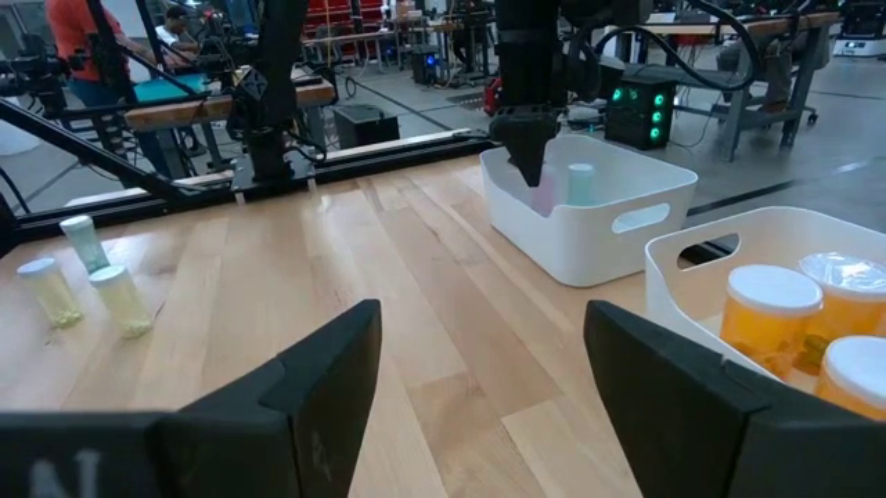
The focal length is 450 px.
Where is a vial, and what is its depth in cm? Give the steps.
Position in the image: (42, 275)
Endpoints: (33, 261), (74, 323)
Apparent size = √((74 - 33)² + (323 - 261)²) = 74 px
Actual size ≈ 6.7 cm
Depth = focal length · actual size / apparent size = 450 · 6.7 / 74 = 40.7 cm
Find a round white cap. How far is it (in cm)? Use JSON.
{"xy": [856, 353], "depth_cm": 21.6}
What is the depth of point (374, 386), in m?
0.100
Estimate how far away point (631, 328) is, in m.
0.086
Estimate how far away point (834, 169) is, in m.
2.363
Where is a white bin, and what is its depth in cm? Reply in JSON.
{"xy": [583, 242], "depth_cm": 37.1}
